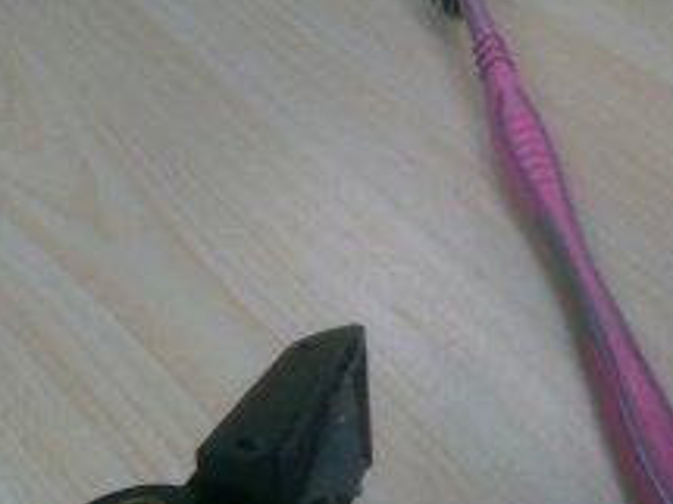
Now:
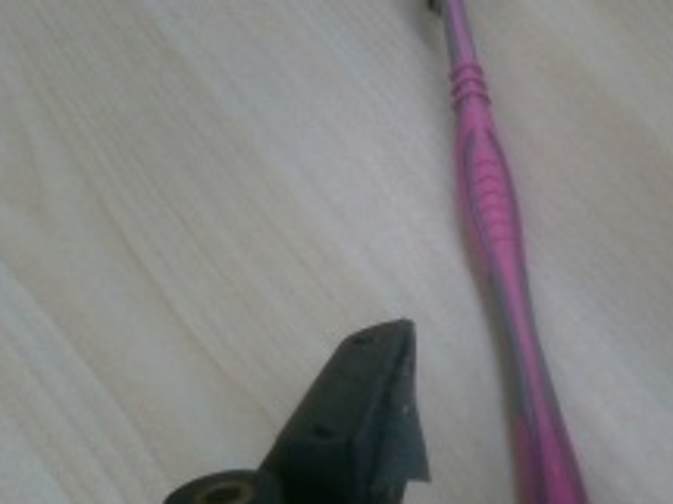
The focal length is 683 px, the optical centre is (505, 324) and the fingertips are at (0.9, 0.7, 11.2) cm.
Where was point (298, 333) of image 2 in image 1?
[353, 299]
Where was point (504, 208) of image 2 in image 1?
[544, 154]
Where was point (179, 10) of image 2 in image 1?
[210, 39]
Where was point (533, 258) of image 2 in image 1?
[580, 204]
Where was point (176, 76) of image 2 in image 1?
[219, 97]
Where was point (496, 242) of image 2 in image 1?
[539, 184]
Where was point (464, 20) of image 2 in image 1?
[480, 1]
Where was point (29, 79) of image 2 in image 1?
[87, 118]
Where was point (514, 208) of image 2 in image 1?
[554, 156]
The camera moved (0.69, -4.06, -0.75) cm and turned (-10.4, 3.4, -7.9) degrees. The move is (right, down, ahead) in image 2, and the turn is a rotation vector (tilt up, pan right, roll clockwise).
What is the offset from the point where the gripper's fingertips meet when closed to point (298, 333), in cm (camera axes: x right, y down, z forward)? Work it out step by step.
Same point in image 1: (353, 299)
Lens distortion: small
With the camera's turn undone = (353, 299) rotated by (10.4, -3.4, 7.9) degrees = (319, 147)
Shift in y = 147 − 333 = -186 px
Pixels from centre = 147 − 324 = -177 px
Depth = (focal length × move down − pixels from centre × move ahead) / shift = (683 × (-4.06) − (-177) × (-0.75)) / (-186) = (-2772.98 − 132.75) / (-186) = -2905.73 / (-186) = 15.6 cm
Right of the camera = (x − centre x) × depth / focal length = (298 − 505) × 15.6 / 683 = -4.7 cm
Down from the camera = (y − centre y) × depth / focal length = (333 − 324) × 15.6 / 683 = 0.2 cm
Offset = (right, down, depth) − fingertips = (-4.7, 0.2, 15.6) − (0.9, 0.7, 11.2) = (-5.6, -0.5, 4.4) cm
Is that point where the fingertips would close? no
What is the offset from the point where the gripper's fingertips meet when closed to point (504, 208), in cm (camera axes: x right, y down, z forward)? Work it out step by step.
Same point in image 1: (544, 154)
Lens distortion: small
With the camera's turn undone = (544, 154) rotated by (10.4, -3.4, 7.9) degrees = (538, 20)
Shift in y = 20 − 208 = -188 px
Pixels from centre = 20 − 324 = -304 px
Depth = (focal length × move down − pixels from centre × move ahead) / shift = (683 × (-4.06) − (-304) × (-0.75)) / (-188) = (-2772.98 − 228) / (-188) = -3000.98 / (-188) = 16.0 cm
Right of the camera = (x − centre x) × depth / focal length = (504 − 505) × 16.0 / 683 = 0.0 cm
Down from the camera = (y − centre y) × depth / focal length = (208 − 324) × 16.0 / 683 = -2.7 cm
Offset = (right, down, depth) − fingertips = (0.0, -2.7, 16.0) − (0.9, 0.7, 11.2) = (-0.9, -3.4, 4.8) cm
Is that point where the fingertips would close? no
